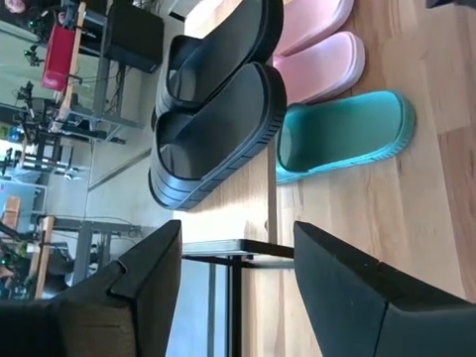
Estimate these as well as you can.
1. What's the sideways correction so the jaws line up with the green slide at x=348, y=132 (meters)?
0.153 meters right
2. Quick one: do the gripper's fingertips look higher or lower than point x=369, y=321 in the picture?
higher
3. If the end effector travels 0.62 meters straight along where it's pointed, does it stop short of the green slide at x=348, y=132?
no
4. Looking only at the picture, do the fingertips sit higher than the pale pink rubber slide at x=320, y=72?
no
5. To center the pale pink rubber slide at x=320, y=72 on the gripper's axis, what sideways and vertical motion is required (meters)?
0.136 meters right, 0.046 meters up
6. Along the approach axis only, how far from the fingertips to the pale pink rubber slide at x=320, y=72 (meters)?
0.368 meters
